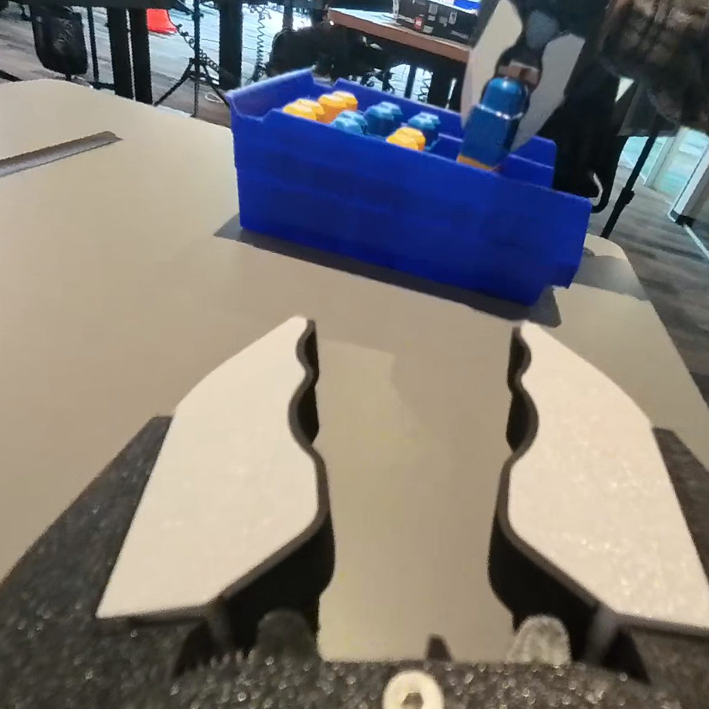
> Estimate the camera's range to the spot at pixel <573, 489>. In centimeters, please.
7.4 cm
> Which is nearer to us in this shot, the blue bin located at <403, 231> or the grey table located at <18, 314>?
the grey table
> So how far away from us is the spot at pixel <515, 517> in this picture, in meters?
0.070 m
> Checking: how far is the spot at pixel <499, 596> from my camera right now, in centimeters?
7.5 cm
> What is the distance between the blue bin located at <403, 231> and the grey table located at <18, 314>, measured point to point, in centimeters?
26.0 cm
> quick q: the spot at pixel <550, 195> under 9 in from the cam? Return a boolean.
false
